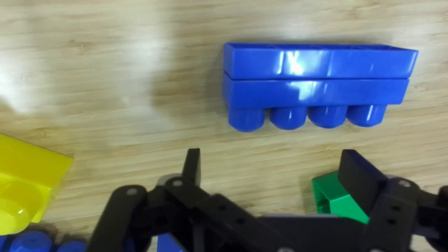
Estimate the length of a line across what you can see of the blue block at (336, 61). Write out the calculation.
Real size ≈ 12.8 cm
Endpoints: (223, 61), (415, 61)
Size in pixels = 415 - 223 = 192 px
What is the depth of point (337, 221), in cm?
9.3
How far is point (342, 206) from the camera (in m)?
0.233
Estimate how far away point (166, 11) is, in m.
0.164
